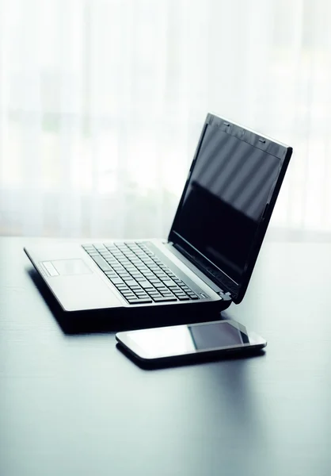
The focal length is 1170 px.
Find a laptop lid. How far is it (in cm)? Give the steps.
Pixel: (229, 202)
Edge pixels: (214, 282), (241, 126)
Size in the image = sqrt((241 - 214)^2 + (282 - 126)^2) = 158 px
Actual size ≈ 24.4 cm
Distance = focal length * actual size / size in the image = 1170 * 24.4 / 158 = 180.7 cm
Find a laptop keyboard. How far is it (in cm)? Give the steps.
Pixel: (138, 273)
Edge pixels: (84, 244), (197, 299)
Size in the image = sqrt((197 - 84)^2 + (299 - 244)^2) = 126 px
Actual size ≈ 19.3 cm
Distance = focal length * actual size / size in the image = 1170 * 19.3 / 126 = 179.2 cm
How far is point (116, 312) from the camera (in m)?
1.64
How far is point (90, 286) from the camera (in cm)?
172.5
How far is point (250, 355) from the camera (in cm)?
157.8
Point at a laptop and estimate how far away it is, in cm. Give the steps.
Pixel: (191, 242)
Edge pixels: (67, 311), (291, 154)
Size in the image = sqrt((291 - 67)^2 + (311 - 154)^2) = 274 px
Actual size ≈ 41.9 cm
Distance = focal length * actual size / size in the image = 1170 * 41.9 / 274 = 178.9 cm
